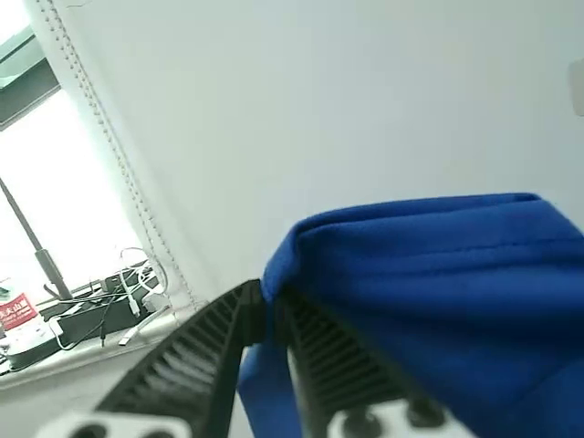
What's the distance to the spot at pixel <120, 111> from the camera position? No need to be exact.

Roughly 63 cm

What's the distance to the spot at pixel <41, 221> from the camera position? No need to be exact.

Roughly 137 cm

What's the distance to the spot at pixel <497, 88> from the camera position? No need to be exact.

Roughly 51 cm

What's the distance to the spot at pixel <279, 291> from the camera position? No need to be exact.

Roughly 13 cm

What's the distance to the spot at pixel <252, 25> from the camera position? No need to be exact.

Roughly 56 cm

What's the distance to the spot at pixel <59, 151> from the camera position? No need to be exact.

Roughly 131 cm

